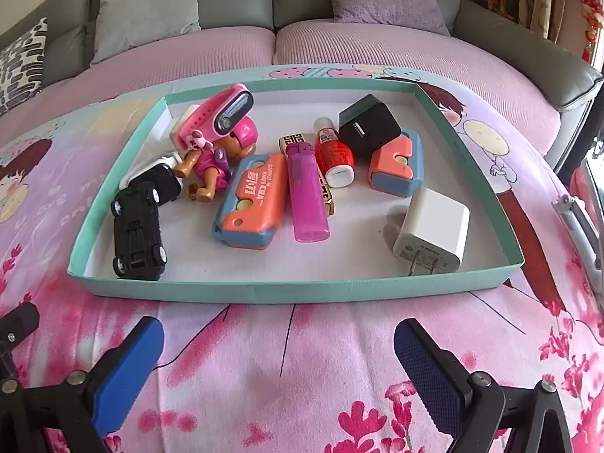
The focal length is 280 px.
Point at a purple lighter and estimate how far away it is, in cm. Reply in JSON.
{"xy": [310, 221], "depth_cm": 15.3}
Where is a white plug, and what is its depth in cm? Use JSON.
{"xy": [433, 235], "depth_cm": 13.9}
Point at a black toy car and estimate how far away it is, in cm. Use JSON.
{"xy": [139, 258], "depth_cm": 15.6}
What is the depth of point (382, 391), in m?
0.117
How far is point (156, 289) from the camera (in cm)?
14.2
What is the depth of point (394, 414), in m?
0.109
